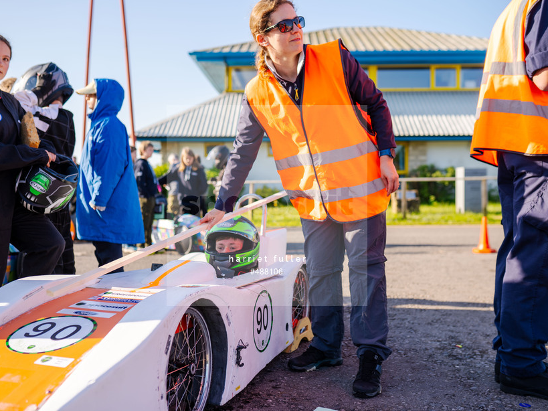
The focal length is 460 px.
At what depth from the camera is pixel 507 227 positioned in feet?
8.95

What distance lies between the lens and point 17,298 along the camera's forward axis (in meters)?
2.04

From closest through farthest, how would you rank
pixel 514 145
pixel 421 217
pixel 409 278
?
1. pixel 514 145
2. pixel 409 278
3. pixel 421 217

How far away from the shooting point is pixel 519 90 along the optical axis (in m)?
2.47

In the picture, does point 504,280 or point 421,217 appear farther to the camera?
point 421,217

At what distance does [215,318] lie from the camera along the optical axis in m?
2.18

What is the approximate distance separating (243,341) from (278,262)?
1.01 metres

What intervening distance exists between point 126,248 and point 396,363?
625 centimetres

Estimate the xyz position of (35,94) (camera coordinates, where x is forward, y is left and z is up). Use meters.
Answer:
(3.81, 2.00, 0.93)

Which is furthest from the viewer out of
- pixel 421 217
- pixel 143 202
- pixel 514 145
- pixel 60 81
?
pixel 421 217

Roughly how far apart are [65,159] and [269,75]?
162cm

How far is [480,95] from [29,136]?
2.84 meters

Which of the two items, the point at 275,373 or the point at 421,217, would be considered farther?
the point at 421,217

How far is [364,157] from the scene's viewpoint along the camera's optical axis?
2596mm

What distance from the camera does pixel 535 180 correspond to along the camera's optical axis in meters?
2.43

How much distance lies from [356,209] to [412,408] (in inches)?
41.9

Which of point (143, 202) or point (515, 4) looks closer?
point (515, 4)

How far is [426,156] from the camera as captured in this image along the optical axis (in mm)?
18769

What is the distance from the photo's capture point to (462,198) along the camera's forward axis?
14.6 metres

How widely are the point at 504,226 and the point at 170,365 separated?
2054 mm

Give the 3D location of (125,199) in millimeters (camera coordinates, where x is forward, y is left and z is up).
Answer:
(3938, 1279, 55)

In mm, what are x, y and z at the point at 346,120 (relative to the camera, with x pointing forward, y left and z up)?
(2573, -407, 476)

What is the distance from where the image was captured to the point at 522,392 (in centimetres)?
245
